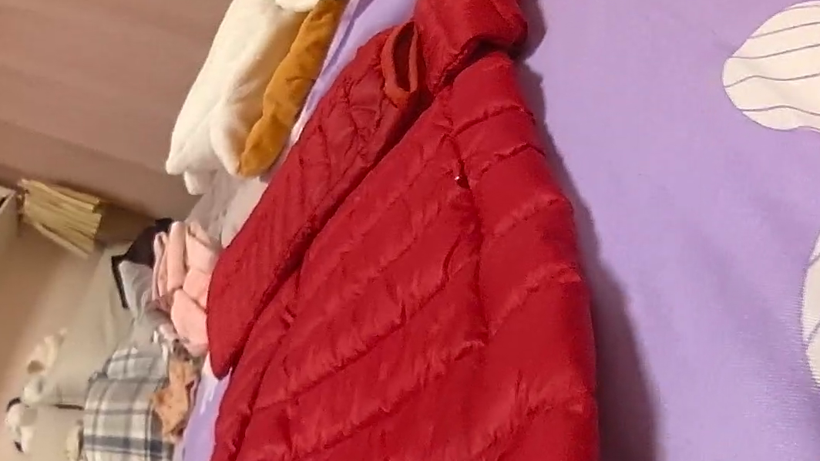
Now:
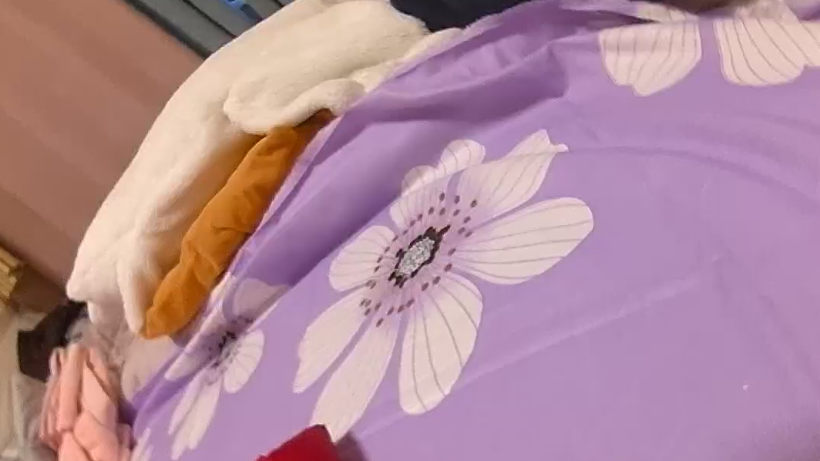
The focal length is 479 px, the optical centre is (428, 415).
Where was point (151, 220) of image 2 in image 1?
[234, 90]
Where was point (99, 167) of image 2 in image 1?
[161, 100]
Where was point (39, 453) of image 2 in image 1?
[152, 316]
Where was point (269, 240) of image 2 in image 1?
[336, 67]
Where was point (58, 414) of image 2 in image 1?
[168, 278]
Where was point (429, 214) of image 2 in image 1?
hidden
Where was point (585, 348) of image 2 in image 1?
hidden
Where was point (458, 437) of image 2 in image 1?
hidden
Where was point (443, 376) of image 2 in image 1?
hidden
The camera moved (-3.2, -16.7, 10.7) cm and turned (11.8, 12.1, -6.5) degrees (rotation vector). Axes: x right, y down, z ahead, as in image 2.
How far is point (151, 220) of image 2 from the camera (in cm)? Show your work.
In image 1: (234, 90)
Lens distortion: too large to triangulate
Depth ≈ 42.5 cm
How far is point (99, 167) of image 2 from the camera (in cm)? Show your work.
In image 1: (161, 100)
Lens distortion: too large to triangulate
Depth ≈ 96.7 cm
